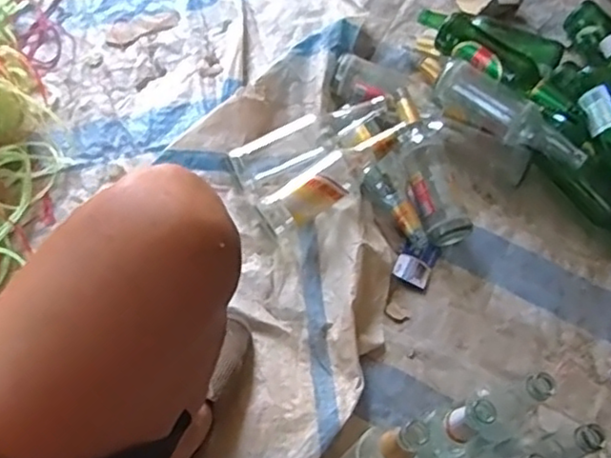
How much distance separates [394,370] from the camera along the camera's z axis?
0.926 metres

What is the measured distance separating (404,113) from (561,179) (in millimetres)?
314

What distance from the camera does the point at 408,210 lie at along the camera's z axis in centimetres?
102.3

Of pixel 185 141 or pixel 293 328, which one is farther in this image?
pixel 185 141

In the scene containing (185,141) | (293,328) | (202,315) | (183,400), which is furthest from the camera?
(185,141)

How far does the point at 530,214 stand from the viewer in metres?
1.128

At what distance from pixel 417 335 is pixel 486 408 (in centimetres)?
32.1

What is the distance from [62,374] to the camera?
0.368 meters

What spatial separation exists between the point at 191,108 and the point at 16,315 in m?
0.816

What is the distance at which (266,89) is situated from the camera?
3.709ft

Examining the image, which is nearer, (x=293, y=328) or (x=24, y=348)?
(x=24, y=348)

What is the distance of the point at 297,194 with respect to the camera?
0.982m

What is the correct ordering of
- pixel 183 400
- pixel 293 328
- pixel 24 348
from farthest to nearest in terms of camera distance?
pixel 293 328 > pixel 183 400 > pixel 24 348

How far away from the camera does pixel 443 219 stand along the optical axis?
1.026 metres

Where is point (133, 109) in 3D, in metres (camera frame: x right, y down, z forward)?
(-0.300, -0.202, 1.130)

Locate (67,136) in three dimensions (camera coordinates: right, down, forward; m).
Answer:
(-0.399, -0.150, 1.078)

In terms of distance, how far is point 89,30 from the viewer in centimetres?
121.8

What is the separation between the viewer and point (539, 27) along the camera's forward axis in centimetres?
139.4

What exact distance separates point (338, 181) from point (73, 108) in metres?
0.478

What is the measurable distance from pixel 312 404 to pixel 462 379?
0.234 m

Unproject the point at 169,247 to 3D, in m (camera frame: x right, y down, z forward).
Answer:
(-0.082, 0.012, 0.383)

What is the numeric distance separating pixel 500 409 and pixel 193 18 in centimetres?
92.4

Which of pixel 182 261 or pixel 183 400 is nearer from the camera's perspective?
pixel 182 261
